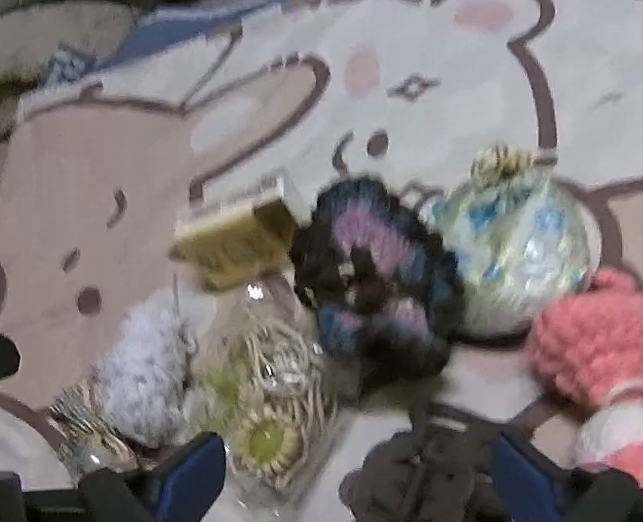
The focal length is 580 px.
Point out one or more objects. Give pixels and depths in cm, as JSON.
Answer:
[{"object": "dark brown scrunchie", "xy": [419, 520], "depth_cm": 18.9}, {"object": "pale shiny pouch", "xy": [519, 242], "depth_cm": 25.0}, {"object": "fluffy grey-white scrunchie", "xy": [144, 372], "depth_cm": 29.0}, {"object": "cartoon bear blanket", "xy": [505, 56], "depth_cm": 37.2}, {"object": "small gold box", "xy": [239, 234], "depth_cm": 31.7}]

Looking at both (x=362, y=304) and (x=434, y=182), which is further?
(x=434, y=182)

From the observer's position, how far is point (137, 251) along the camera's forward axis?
0.409m

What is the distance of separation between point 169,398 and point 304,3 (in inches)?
14.39

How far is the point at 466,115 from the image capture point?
35.3 centimetres

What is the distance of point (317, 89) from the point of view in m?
0.422

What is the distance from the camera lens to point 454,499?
0.185m

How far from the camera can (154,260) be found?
394 mm

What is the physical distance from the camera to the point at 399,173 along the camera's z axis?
1.130 ft

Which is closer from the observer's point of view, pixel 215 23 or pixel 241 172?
pixel 241 172

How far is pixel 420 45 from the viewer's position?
408mm

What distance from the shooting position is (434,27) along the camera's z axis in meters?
0.415

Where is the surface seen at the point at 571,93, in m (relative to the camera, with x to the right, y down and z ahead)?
(0.158, -0.110, 0.335)

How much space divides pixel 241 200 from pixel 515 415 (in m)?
0.181

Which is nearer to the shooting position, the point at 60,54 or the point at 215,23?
the point at 215,23

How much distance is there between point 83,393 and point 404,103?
0.276 metres

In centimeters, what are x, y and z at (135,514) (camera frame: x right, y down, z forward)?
(-2.7, 3.6, 7.4)

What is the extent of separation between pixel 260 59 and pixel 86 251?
0.215m
